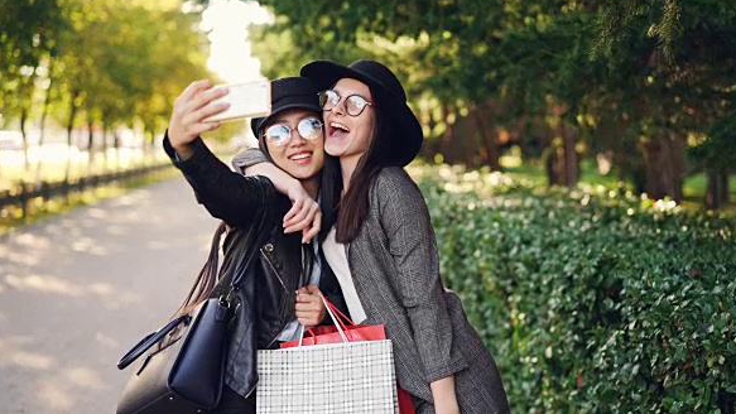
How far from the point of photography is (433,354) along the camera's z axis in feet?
10.7

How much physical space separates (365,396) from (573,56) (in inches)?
135

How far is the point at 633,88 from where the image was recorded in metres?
6.89

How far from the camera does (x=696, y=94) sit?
6.79 metres

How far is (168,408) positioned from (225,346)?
0.23 metres

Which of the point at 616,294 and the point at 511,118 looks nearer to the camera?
the point at 616,294

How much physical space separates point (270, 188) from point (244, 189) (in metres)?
0.17

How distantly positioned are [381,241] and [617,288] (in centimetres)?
235

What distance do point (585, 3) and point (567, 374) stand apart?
7.60ft

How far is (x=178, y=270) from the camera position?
55.0ft

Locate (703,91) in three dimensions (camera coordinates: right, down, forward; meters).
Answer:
(1.97, -0.68, 6.65)

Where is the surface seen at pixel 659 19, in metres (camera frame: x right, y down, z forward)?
(1.14, -0.73, 4.41)

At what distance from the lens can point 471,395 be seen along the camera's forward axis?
3.37m

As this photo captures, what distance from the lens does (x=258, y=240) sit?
10.9 ft

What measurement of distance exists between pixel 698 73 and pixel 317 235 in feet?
12.5

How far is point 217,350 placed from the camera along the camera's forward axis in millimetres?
3166

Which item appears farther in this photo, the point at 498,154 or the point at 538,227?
the point at 498,154

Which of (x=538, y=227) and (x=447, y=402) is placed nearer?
(x=447, y=402)

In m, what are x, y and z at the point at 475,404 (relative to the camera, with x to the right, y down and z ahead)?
(0.32, 0.59, 3.38)

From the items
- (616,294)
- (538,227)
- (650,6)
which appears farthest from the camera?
(538,227)

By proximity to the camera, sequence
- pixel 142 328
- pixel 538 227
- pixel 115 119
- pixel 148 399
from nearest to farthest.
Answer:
pixel 148 399
pixel 538 227
pixel 142 328
pixel 115 119

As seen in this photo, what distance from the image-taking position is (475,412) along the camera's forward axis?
11.1 ft

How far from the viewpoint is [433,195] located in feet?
41.7
